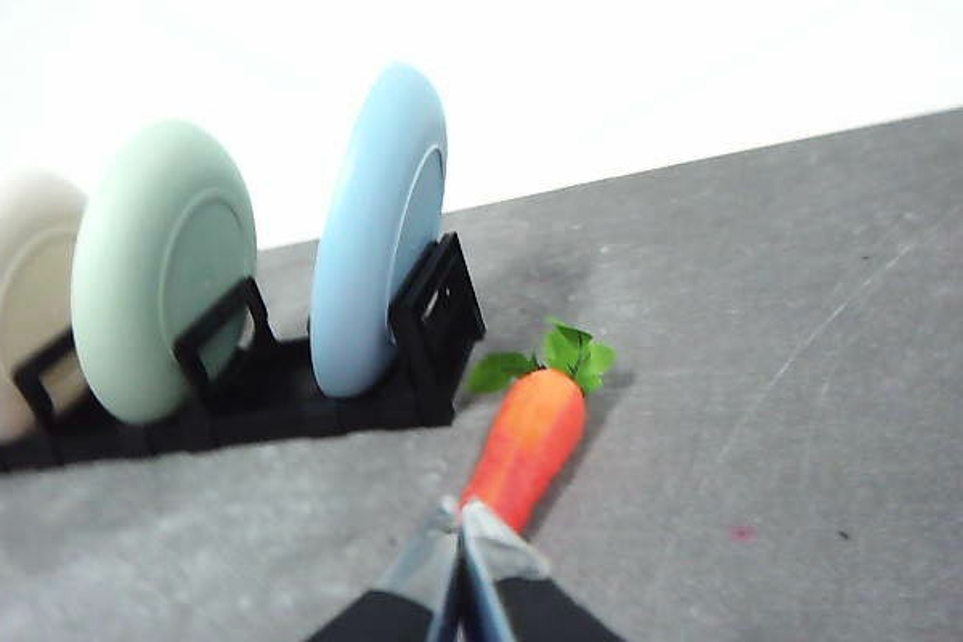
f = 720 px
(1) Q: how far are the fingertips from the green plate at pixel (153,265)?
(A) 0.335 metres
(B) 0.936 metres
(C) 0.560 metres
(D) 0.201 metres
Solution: (A) 0.335 metres
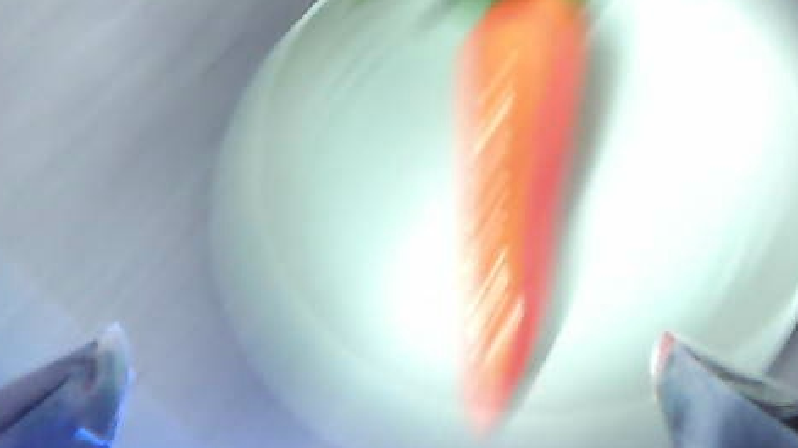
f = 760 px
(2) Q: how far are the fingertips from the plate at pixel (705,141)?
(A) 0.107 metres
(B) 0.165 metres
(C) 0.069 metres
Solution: (B) 0.165 metres
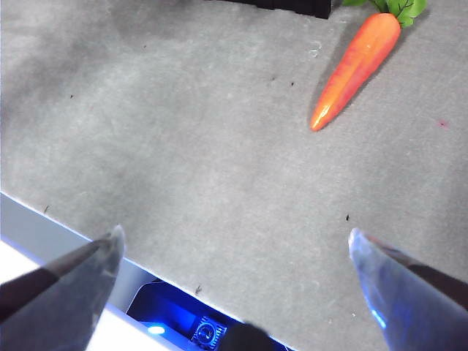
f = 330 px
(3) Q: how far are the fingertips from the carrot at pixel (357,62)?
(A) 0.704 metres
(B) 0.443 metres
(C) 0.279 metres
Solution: (C) 0.279 metres
